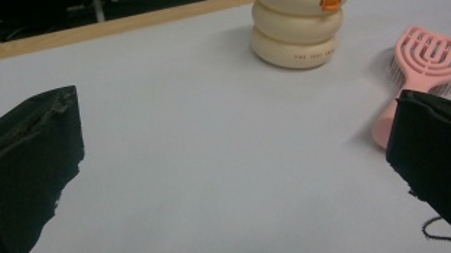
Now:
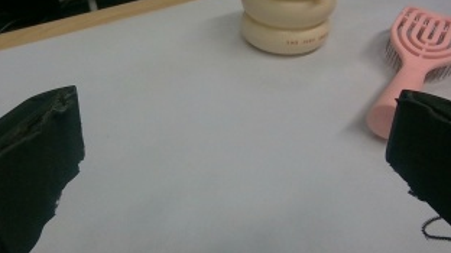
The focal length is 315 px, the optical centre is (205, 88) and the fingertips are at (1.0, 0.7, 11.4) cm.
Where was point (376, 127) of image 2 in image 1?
[380, 139]
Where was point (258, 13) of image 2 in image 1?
[267, 28]
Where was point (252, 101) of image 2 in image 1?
[261, 112]
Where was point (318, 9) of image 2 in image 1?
[326, 26]
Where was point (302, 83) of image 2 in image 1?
[309, 95]
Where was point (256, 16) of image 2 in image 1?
[266, 31]
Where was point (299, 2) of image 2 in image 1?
[308, 18]
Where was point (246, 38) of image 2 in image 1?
[255, 51]
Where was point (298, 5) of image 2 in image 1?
[307, 21]
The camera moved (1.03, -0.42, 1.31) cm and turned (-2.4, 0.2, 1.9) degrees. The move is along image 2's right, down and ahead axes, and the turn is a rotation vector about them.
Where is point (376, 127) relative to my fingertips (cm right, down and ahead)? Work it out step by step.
Same point in image 1: (380, 139)
Lens distortion: small
Corrected for the turn = (380, 139) rotated by (2.4, -0.2, -1.9) degrees = (379, 120)
Disparity in y = 120 - 127 = -7 px, too small to triangulate
Depth ~ 24.6 cm
Right of the camera ~ 13.5 cm
Down from the camera ~ 3.1 cm
Offset = (right, down, depth) - fingertips = (13.5, 3.1, 24.6) - (1.0, 0.7, 11.4) = (12.5, 2.4, 13.2) cm
Between the fingers? no
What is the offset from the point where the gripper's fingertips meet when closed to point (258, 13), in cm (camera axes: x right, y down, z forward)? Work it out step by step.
Same point in image 1: (267, 28)
Lens distortion: small
Corrected for the turn = (267, 28) rotated by (2.4, -0.2, -1.9) degrees = (264, 12)
Disparity in x = 264 - 258 = 6 px, too small to triangulate
Depth ~ 32.9 cm
Right of the camera = (x - centre x) * depth / focal length = (258 - 205) * 32.9 / 315 = 5.5 cm
Down from the camera = (y - centre y) * depth / focal length = (13 - 88) * 32.9 / 315 = -7.8 cm
Offset = (right, down, depth) - fingertips = (5.5, -7.8, 32.9) - (1.0, 0.7, 11.4) = (4.5, -8.5, 21.5) cm
Between the fingers? no
